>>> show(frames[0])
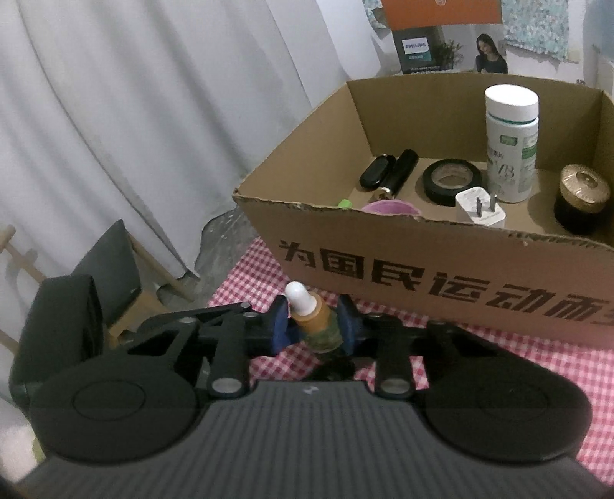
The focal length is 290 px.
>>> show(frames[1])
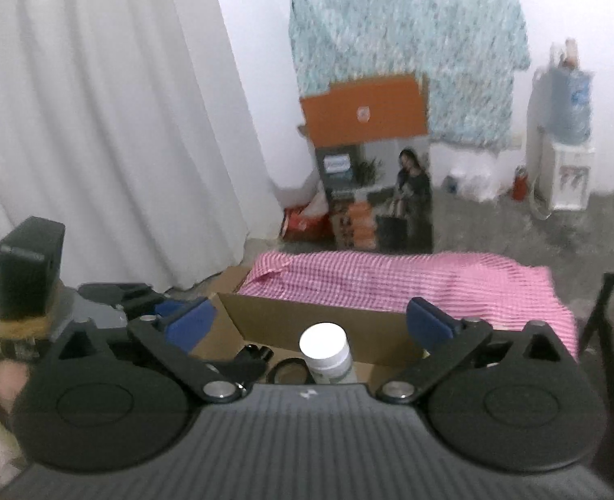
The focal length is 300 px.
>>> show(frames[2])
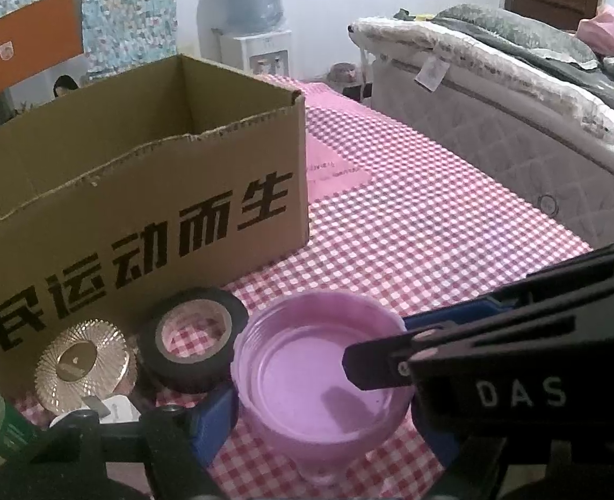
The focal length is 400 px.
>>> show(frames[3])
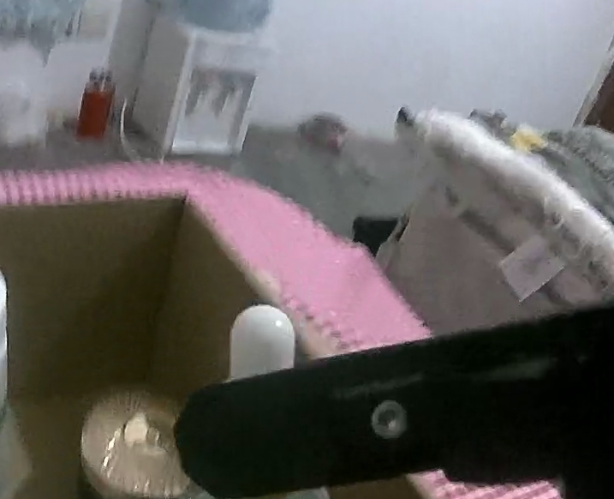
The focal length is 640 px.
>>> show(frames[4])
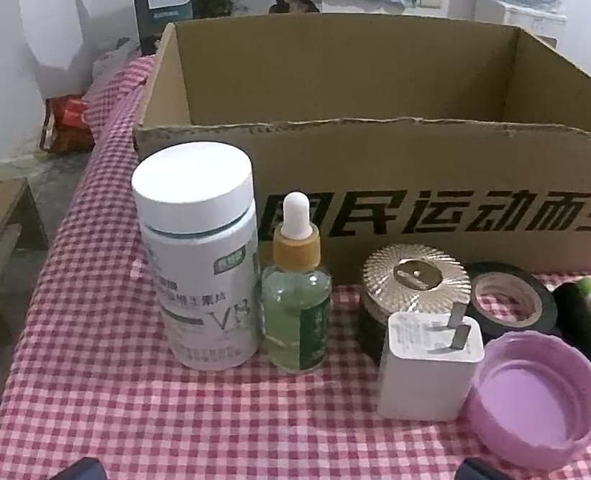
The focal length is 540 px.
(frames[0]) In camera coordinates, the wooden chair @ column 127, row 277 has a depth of 54.1 centimeters.
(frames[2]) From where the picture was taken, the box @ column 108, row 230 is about 18.3 centimeters away.
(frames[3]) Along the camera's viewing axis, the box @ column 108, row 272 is 25.5 centimeters out.
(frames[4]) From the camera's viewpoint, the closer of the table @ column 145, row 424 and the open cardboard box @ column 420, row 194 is the table.
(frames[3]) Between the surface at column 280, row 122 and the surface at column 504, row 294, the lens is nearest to the surface at column 504, row 294.
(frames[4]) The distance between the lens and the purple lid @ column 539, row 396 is 24.7 centimeters.
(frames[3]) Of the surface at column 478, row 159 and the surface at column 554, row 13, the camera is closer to the surface at column 478, row 159.
